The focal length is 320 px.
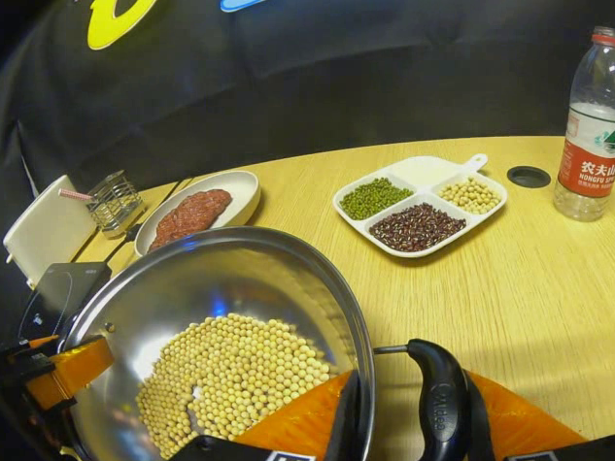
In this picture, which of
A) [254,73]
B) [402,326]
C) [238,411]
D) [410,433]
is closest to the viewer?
[410,433]

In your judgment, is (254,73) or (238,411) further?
(254,73)

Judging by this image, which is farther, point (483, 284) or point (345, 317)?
point (483, 284)

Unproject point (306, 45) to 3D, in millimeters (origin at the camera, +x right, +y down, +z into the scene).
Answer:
(-31, -353, 451)

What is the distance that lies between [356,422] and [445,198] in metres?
0.274

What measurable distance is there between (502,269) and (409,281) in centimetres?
8.2

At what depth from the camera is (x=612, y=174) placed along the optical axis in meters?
0.183

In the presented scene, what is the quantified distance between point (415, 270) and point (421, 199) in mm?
105

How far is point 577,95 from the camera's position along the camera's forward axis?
0.174m

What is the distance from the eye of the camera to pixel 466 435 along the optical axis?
78 mm

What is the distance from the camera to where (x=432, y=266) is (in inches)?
10.05

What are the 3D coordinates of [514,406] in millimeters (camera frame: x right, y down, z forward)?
(71, 76, 81)

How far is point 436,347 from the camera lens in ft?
0.395

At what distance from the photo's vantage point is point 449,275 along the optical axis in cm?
24.0

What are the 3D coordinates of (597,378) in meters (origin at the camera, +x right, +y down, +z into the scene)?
(0.175, 0.111, 0.113)

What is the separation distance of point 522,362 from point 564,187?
20.7 centimetres

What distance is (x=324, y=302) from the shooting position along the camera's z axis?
0.617 ft

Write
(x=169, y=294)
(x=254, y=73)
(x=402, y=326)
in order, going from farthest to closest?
(x=254, y=73)
(x=169, y=294)
(x=402, y=326)

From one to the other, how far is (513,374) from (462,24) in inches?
20.82

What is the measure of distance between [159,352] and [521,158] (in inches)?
20.43

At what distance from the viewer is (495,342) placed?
17.4 centimetres

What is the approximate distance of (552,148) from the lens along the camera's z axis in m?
0.361
